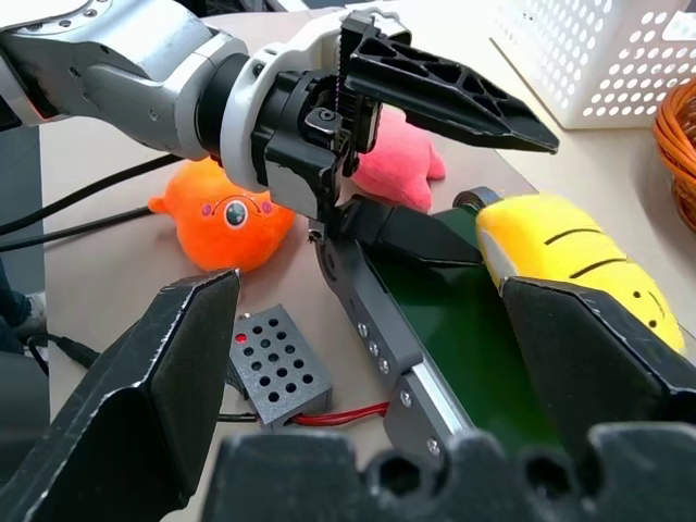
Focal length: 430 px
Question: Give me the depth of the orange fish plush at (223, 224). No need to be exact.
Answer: 269 mm

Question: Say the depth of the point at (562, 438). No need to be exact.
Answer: 81 mm

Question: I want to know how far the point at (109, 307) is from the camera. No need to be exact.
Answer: 266 mm

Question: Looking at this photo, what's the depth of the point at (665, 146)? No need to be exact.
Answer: 347 mm

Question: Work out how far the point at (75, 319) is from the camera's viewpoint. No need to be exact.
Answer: 260 mm

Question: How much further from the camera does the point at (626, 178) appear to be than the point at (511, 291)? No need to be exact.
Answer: 281 mm

